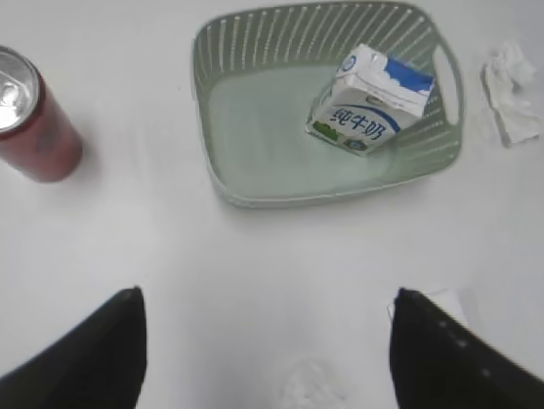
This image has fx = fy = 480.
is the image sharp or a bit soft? It's a bit soft and blurry overall.
Check whether the spot at (103, 370) lies at a greater depth than the carton at (368, 101). Return JSON. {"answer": false}
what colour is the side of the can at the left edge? The side of the can is dark red.
Estimate the distance that separates the carton at (368, 101) and the basket at (248, 162). Give it in millimetres. Return JSON. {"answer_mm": 133}
Where along the depth axis is the basket at (248, 162), counting from the camera? Give it in millimetres. Return JSON. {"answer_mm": 445}
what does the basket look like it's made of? Plastic
